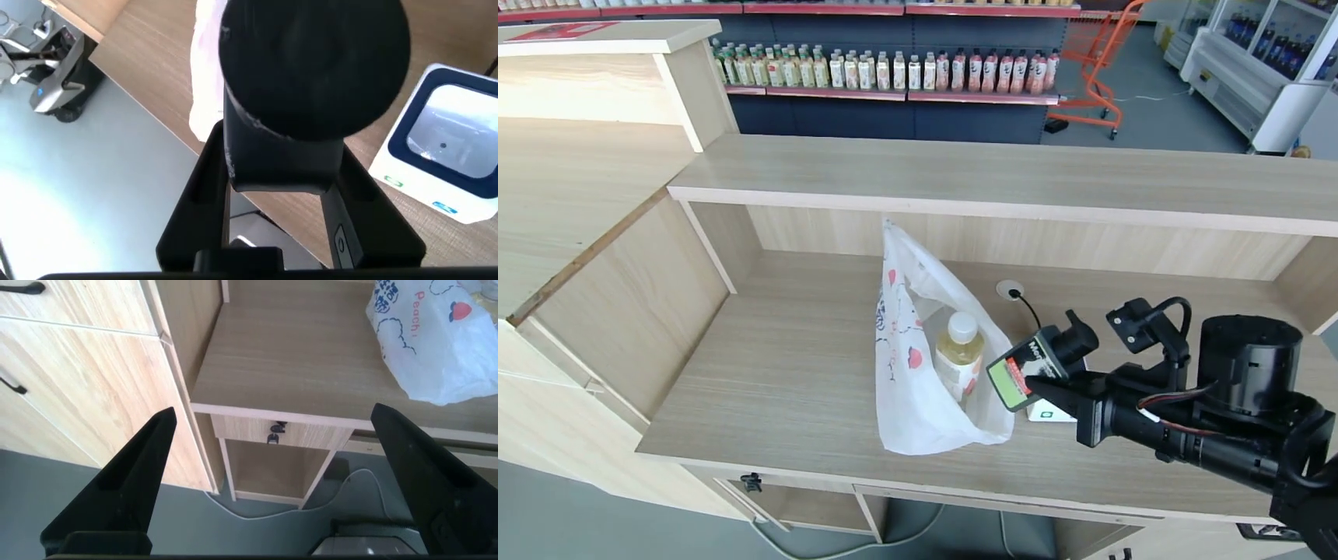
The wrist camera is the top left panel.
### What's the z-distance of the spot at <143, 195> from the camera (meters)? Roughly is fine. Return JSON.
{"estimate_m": 1.3}

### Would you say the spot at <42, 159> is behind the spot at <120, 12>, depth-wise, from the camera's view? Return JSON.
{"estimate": true}

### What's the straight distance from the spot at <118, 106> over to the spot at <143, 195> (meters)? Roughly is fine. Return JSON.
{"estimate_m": 0.6}

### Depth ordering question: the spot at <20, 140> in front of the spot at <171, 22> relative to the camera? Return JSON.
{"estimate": false}

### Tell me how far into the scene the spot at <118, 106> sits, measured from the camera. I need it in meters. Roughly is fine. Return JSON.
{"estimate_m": 1.6}

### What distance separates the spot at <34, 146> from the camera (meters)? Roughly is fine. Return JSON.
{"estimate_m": 1.7}

